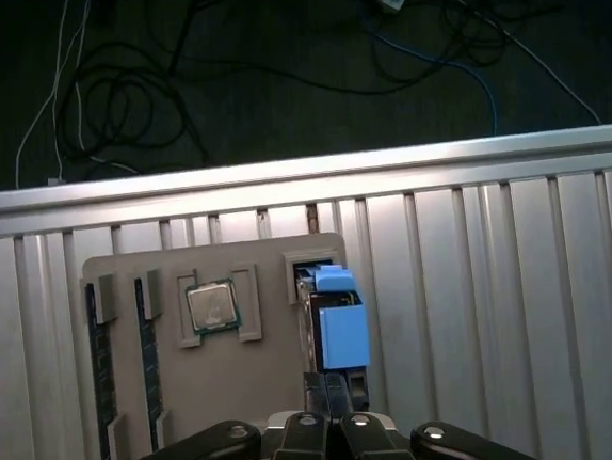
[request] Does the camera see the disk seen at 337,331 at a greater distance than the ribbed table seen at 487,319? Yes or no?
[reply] No
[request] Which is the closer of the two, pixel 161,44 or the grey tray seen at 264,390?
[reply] Between pixel 161,44 and the grey tray seen at 264,390, the one more in the foreground is the grey tray seen at 264,390.
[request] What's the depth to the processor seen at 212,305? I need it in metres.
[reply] The processor seen at 212,305 appears at a camera distance of 0.319 metres.
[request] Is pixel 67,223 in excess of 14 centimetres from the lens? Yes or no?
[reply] Yes
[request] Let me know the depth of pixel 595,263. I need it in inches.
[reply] Measured from the camera, pixel 595,263 is 13.8 inches away.
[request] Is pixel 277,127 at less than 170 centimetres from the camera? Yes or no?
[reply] Yes
